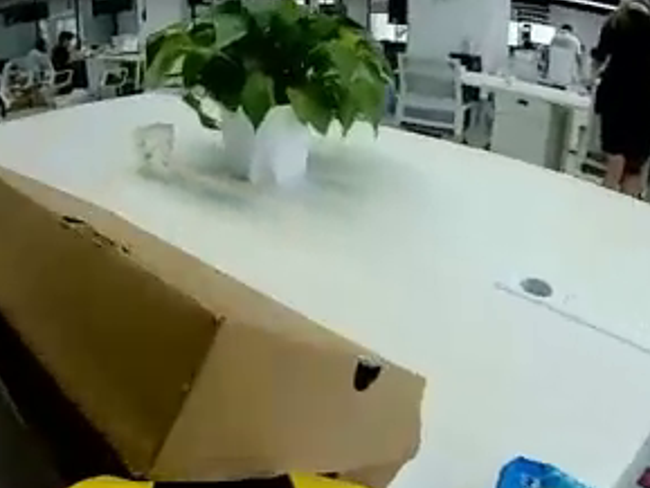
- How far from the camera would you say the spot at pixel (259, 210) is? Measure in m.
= 0.646
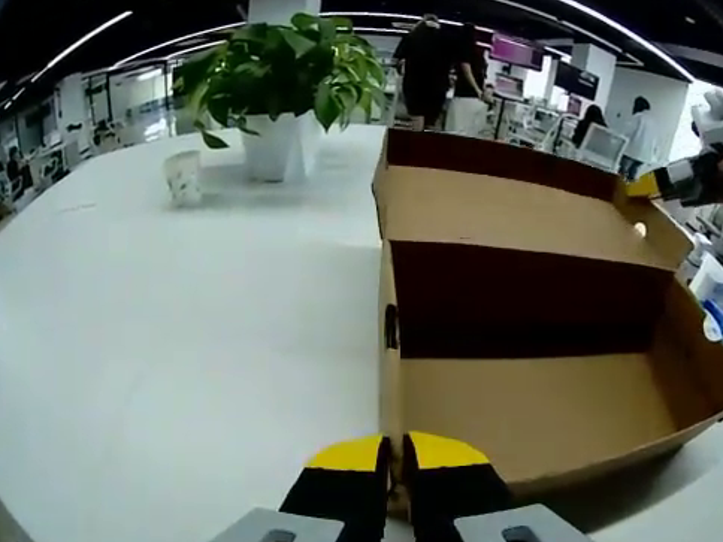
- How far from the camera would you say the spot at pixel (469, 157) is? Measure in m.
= 0.312
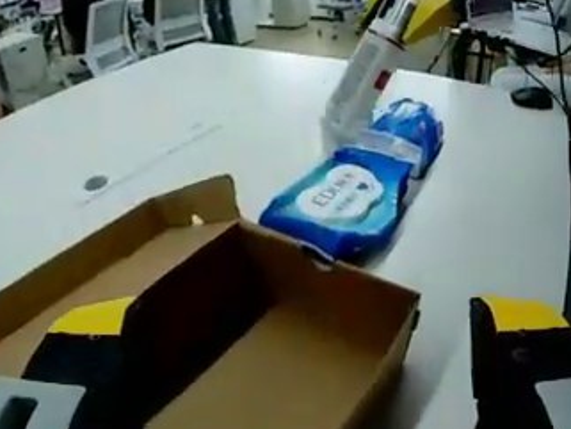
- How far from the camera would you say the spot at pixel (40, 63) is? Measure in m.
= 2.376
